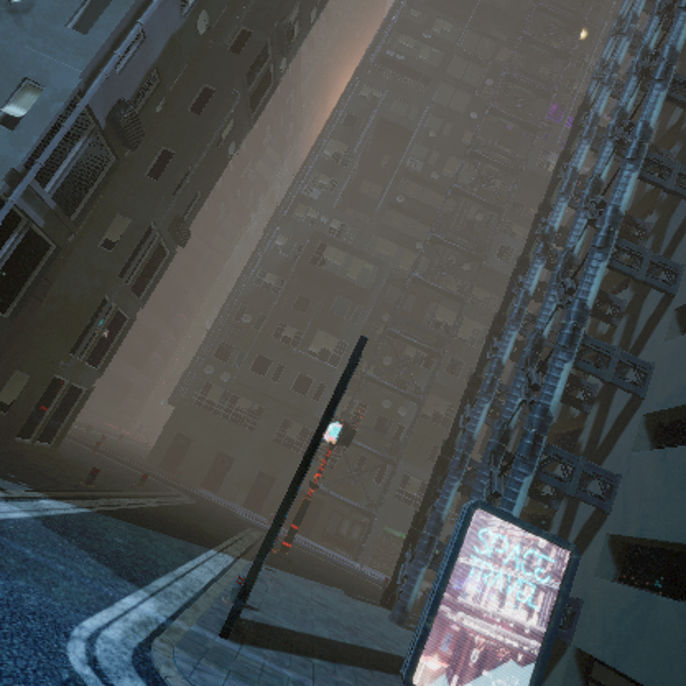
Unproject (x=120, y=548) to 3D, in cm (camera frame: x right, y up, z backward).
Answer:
(-454, -424, -1081)

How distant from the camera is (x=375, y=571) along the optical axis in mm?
31796

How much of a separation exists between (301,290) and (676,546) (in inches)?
1269

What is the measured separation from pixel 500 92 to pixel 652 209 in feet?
95.4

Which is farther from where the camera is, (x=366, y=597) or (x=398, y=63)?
(x=398, y=63)

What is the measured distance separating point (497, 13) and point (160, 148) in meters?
40.7

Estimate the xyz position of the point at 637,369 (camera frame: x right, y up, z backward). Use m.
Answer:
(7.42, -0.68, -12.99)

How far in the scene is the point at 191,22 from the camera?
15.8 meters

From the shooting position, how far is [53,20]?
42.4 feet

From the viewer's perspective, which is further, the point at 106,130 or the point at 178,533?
the point at 178,533

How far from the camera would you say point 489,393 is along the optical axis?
738 inches

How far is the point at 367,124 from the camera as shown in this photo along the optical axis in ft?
136

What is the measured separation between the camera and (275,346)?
3667cm

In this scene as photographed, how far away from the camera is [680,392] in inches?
450

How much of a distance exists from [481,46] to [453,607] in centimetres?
4647

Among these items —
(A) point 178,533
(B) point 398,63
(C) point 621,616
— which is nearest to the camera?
(C) point 621,616

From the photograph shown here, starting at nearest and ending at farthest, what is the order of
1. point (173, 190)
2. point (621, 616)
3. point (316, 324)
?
point (621, 616)
point (173, 190)
point (316, 324)

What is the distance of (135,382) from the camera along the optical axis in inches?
2489

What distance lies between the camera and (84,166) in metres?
14.3

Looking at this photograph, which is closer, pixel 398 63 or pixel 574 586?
pixel 574 586

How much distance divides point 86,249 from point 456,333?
86.2 feet

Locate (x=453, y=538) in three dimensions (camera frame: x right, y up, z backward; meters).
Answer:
(1.53, -2.71, -7.13)

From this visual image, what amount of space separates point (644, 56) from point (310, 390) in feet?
79.5
